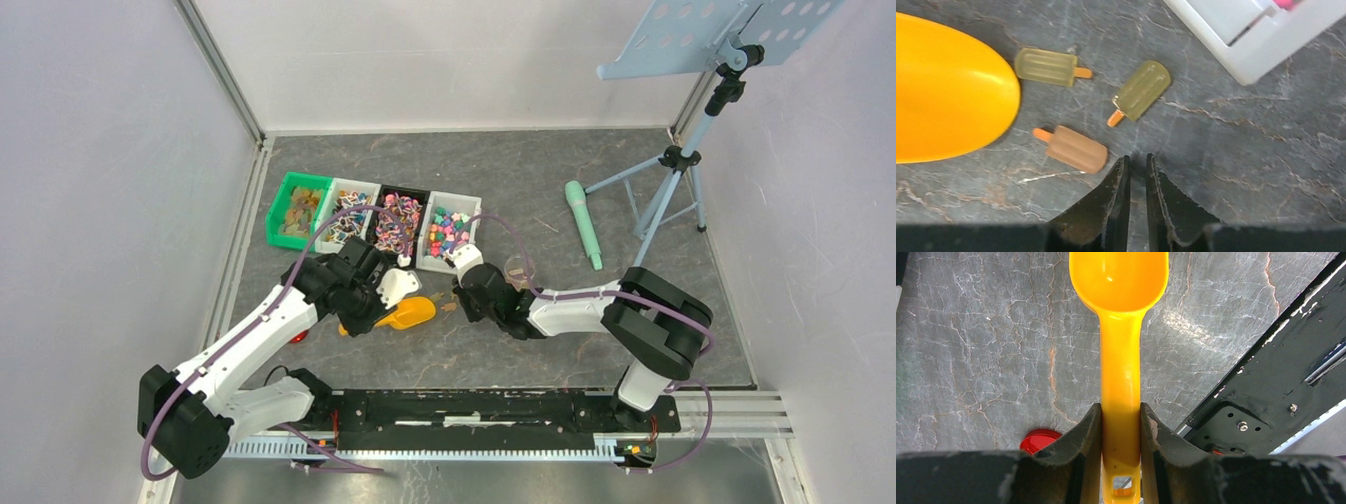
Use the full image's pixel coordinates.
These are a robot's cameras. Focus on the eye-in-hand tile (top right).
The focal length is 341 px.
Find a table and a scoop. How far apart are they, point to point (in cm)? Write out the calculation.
Table: at (1321, 133), depth ≈ 15.0 cm
Scoop: at (896, 86), depth ≈ 14.7 cm
Offset across the image ≈ 18.8 cm
Depth offset = 15.0 - 14.7 = 0.3 cm
Distance = sqrt(offset across the image^2 + depth offset^2) = sqrt(18.8^2 + 0.3^2) = 18.8 cm
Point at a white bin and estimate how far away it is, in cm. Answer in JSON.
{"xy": [1219, 7], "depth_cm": 11.5}
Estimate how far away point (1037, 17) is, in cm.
15.7
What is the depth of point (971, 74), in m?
0.150
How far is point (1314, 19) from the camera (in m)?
0.098
